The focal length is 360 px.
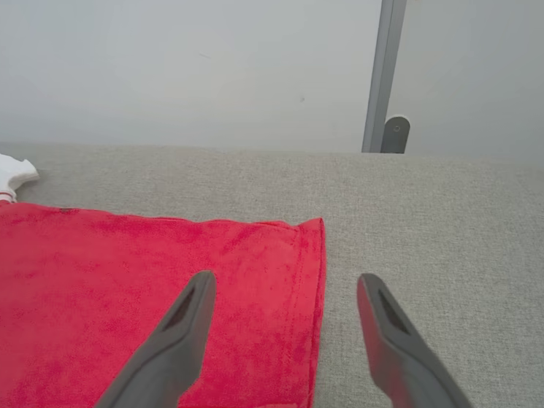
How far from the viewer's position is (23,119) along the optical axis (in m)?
0.677

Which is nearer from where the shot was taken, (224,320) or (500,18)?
(224,320)

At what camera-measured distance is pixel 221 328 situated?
0.761 feet

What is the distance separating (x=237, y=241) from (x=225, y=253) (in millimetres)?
13

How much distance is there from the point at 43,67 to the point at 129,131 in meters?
0.161

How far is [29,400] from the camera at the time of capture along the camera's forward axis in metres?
0.204

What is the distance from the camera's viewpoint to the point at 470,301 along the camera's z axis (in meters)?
0.243

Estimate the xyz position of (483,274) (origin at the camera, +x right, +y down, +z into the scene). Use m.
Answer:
(0.155, 0.052, 0.261)

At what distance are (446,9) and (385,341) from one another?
597 mm

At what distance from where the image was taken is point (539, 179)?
0.355 m

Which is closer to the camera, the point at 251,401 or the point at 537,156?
the point at 251,401

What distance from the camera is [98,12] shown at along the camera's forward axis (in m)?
0.530

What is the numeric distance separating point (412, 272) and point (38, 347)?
0.848ft

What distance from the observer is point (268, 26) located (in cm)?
51.0

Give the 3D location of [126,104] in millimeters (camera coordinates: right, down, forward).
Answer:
(-246, -168, 626)

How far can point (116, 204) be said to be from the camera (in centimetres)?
32.8

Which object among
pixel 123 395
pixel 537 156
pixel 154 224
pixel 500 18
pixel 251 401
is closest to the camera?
pixel 123 395

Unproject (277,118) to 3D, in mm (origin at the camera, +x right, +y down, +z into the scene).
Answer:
(8, -141, 606)

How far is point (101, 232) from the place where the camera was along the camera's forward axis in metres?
0.295

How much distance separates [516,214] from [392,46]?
35.9cm

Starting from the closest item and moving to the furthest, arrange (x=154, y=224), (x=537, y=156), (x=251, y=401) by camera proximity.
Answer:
1. (x=251, y=401)
2. (x=154, y=224)
3. (x=537, y=156)

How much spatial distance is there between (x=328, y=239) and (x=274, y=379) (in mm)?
118

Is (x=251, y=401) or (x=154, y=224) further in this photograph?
(x=154, y=224)
